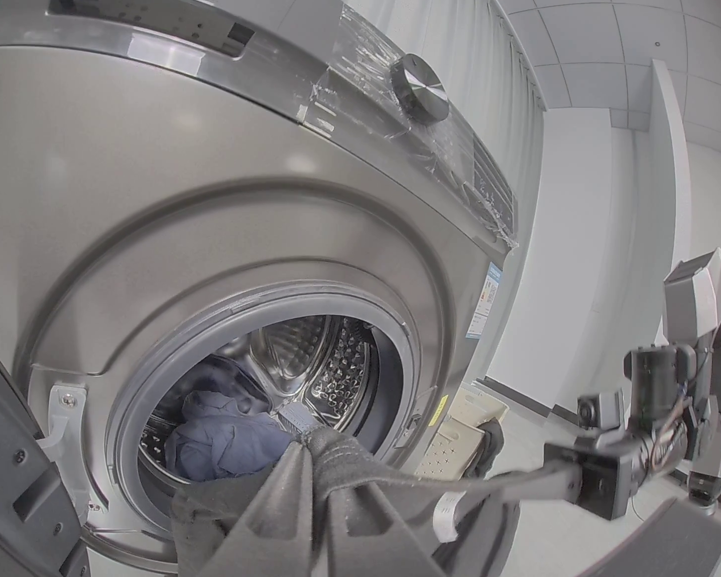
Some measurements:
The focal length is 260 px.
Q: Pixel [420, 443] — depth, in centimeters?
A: Approximately 37.3 centimeters.
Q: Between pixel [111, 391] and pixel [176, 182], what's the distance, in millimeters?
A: Around 128 millimeters, point to point.
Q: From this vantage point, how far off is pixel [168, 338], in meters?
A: 0.121 meters.
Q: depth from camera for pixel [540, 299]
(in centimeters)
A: I'd say 209.0 centimeters.
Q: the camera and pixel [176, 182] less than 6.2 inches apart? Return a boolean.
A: true
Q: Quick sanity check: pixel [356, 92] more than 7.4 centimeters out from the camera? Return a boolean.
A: true
